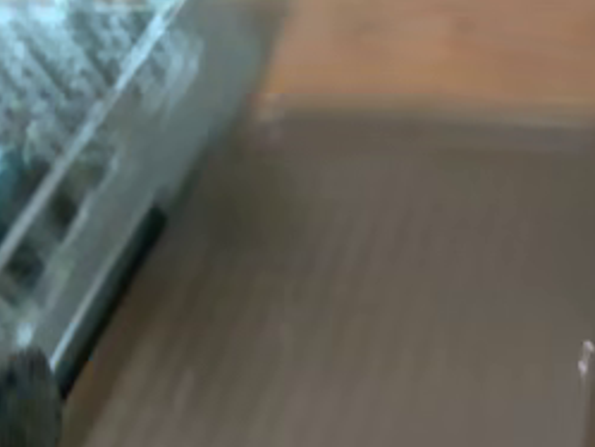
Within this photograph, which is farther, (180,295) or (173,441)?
(180,295)

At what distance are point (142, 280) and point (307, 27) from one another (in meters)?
0.255

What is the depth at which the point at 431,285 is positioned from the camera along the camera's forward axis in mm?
447

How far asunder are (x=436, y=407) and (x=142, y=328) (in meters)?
0.195

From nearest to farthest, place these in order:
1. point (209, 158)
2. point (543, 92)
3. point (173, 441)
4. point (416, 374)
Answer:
point (416, 374) < point (173, 441) < point (543, 92) < point (209, 158)

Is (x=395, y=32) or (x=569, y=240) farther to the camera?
(x=395, y=32)

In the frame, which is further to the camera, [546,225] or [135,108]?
[135,108]

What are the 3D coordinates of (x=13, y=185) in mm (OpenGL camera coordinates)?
(-169, 25, -504)

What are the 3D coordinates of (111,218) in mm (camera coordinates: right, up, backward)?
(-112, 4, -507)

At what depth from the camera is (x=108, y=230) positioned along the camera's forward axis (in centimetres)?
50.6

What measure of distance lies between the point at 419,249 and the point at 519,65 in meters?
0.167

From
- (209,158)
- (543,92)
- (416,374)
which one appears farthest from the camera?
(209,158)

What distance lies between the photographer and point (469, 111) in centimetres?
51.4

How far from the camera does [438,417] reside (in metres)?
0.400

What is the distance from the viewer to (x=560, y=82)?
1.666 ft

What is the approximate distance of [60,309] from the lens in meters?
0.480

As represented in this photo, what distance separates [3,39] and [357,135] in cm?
35.0

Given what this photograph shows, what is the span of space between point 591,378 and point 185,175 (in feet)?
1.011

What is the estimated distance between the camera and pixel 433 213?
47.6cm

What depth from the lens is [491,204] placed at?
1.522ft

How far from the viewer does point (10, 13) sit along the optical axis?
68.9 cm

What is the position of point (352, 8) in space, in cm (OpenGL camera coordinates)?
(4.7, 18.1, -64.1)

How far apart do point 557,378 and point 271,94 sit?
324 millimetres
